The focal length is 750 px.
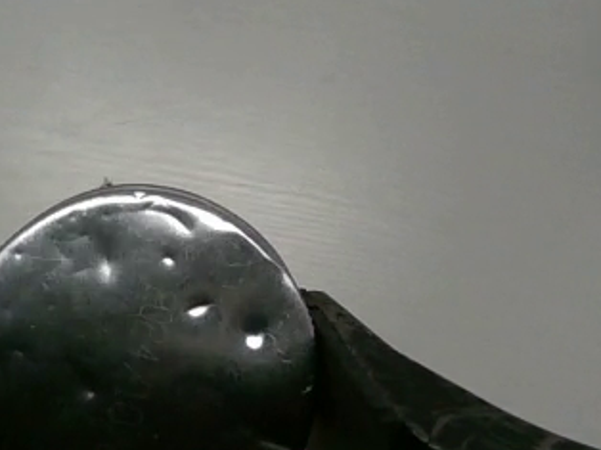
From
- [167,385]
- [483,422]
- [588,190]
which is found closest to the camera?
[483,422]

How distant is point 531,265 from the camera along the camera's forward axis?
356 mm

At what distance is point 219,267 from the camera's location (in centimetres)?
11.5

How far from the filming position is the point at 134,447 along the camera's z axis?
0.11 meters

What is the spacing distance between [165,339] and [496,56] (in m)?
0.29

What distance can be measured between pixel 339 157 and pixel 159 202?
230mm

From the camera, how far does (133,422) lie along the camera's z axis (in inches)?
4.42

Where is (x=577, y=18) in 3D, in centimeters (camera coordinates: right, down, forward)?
(12.7, -9.6, 37.5)

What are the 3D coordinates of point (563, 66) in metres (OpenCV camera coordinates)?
(0.119, -0.073, 0.371)

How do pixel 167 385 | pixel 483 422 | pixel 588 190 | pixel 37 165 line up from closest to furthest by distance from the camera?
pixel 483 422 → pixel 167 385 → pixel 37 165 → pixel 588 190

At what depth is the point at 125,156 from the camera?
1.040 ft

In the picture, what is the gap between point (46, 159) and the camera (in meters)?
0.31

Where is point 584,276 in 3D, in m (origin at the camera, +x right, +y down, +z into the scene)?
(0.125, 0.023, 0.361)

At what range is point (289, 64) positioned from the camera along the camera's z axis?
13.35 inches

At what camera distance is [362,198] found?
1.117 ft

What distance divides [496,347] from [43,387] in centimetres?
26.9

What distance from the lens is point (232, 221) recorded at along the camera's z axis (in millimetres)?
118

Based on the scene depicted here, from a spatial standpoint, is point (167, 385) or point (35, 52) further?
point (35, 52)

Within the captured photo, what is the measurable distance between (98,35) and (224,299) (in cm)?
23.8

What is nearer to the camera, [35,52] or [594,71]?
[35,52]

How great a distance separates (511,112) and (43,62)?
0.21 meters

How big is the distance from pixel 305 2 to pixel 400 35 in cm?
4.6
